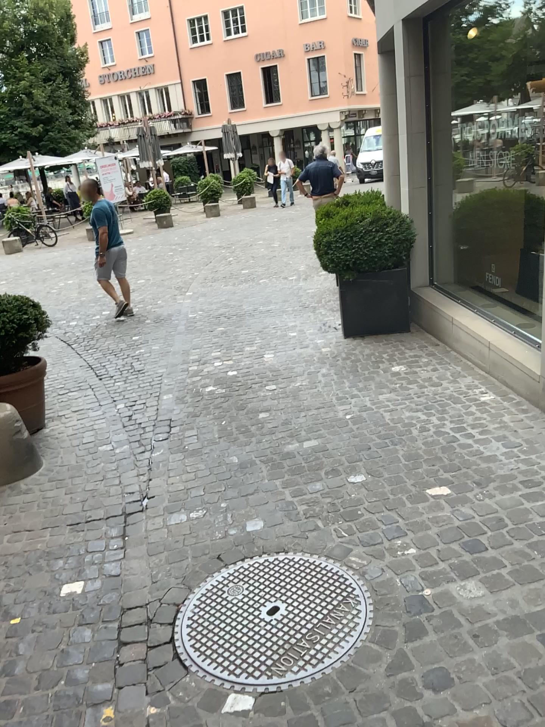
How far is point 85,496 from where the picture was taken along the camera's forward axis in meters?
3.30

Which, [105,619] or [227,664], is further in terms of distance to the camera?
[105,619]

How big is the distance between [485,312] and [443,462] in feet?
6.21

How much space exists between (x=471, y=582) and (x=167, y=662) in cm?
112

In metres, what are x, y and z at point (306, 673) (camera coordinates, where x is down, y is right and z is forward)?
(1.01, 0.11, 1.93)

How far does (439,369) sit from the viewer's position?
4477 mm

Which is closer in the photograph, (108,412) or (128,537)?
(128,537)

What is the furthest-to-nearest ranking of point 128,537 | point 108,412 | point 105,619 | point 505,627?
1. point 108,412
2. point 128,537
3. point 105,619
4. point 505,627

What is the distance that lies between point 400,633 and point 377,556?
1.44 ft

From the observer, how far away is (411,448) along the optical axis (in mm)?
3311

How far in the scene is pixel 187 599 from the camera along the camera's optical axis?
7.79 ft

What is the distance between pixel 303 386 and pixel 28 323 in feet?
6.47

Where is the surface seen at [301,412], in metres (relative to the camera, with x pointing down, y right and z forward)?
(0.38, 0.20, 4.05)

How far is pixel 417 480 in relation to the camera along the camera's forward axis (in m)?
2.99

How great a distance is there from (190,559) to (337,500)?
2.51 feet

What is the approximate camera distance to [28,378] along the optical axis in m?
3.88

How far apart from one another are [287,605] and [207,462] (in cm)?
138

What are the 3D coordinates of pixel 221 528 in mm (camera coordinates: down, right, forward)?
(811, -234, 2836)

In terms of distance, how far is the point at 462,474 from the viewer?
2.97 metres

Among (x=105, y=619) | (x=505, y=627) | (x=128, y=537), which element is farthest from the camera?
(x=128, y=537)

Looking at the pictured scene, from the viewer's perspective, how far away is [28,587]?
254 cm

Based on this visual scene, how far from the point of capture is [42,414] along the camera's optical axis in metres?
4.52
